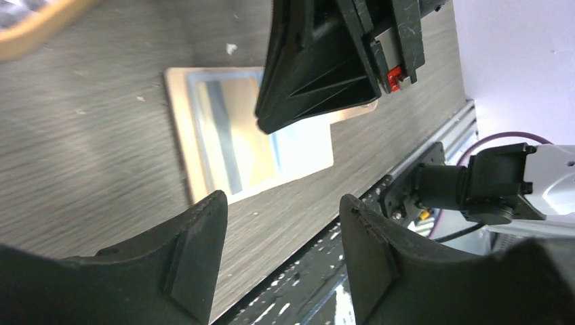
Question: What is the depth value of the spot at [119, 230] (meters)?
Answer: 0.181 m.

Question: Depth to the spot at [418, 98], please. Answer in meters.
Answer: 0.448 m.

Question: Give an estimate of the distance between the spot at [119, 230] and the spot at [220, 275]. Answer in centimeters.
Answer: 8.4 cm.

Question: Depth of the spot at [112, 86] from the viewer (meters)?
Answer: 0.177 m.

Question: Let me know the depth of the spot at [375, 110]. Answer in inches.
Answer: 14.6 in.

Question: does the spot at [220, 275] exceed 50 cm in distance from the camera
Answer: No.

